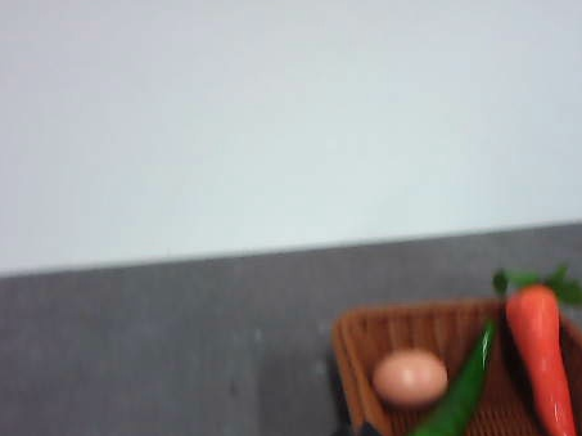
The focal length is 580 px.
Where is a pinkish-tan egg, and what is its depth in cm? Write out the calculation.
Location: (411, 376)
Opposite edges: (373, 378), (447, 378)
Size in the image = 447 - 373 = 74 px
True size ~ 5.8 cm
Depth = focal length * true size / size in the image = 580 * 5.8 / 74 = 45.5 cm
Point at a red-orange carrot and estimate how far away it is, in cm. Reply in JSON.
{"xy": [533, 320], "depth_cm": 45.9}
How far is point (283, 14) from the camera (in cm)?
64.0
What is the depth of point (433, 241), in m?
0.791
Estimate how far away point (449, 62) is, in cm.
70.3
